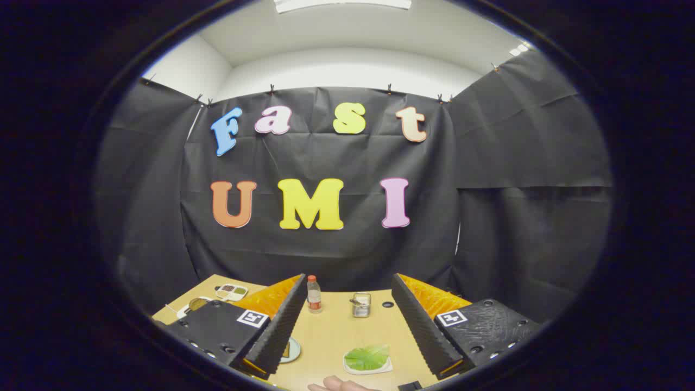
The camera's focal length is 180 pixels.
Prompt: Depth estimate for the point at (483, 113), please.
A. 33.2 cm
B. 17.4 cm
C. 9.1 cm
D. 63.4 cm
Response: D.

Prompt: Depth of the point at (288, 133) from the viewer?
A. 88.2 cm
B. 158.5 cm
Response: A.

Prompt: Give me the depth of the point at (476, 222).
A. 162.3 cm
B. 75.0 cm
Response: B.

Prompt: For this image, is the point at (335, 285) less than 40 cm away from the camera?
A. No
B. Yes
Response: A.

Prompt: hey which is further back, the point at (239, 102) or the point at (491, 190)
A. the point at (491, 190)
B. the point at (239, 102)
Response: B.

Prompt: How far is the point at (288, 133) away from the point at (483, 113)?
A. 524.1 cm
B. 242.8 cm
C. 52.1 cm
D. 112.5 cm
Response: D.

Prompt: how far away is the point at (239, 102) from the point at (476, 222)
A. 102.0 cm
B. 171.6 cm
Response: B.

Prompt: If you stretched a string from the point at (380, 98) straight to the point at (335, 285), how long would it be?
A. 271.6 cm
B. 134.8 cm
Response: B.

